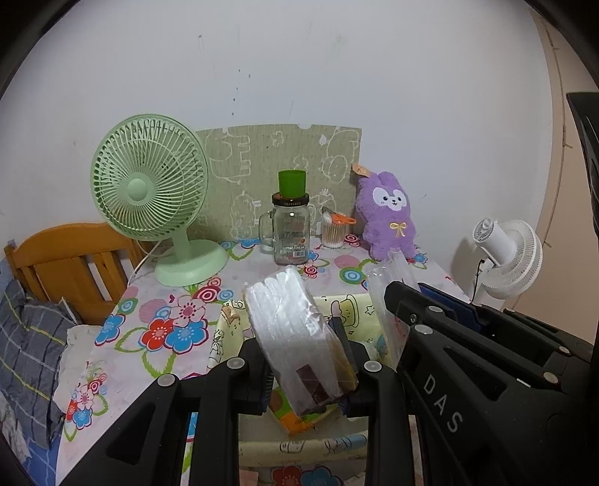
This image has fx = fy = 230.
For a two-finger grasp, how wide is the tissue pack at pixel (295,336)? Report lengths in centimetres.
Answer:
2.5
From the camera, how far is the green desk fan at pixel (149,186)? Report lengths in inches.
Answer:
10.5
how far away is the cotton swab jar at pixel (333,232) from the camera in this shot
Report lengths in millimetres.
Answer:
523
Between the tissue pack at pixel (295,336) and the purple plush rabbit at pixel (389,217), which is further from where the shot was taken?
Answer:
purple plush rabbit
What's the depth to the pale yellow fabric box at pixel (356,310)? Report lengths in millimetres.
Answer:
247
